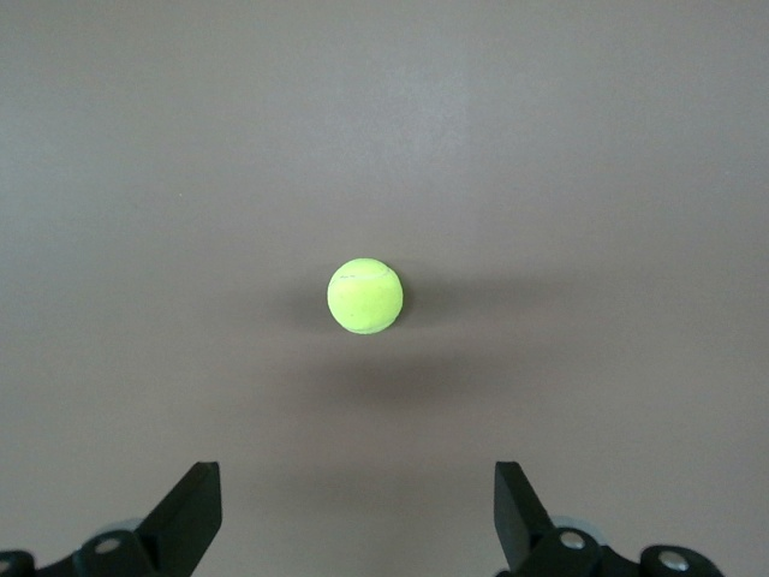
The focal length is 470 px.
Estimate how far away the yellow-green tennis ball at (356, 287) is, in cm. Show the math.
Physical size ≈ 6.6 cm
Opposite edges: (338, 269), (392, 323)
Apparent size = sqrt((392 - 338)^2 + (323 - 269)^2) = 76 px
Depth = focal length * physical size / apparent size = 470 * 6.6 / 76 = 40.8 cm
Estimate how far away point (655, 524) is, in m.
0.474
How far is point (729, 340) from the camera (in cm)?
42.9
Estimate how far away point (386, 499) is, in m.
0.487
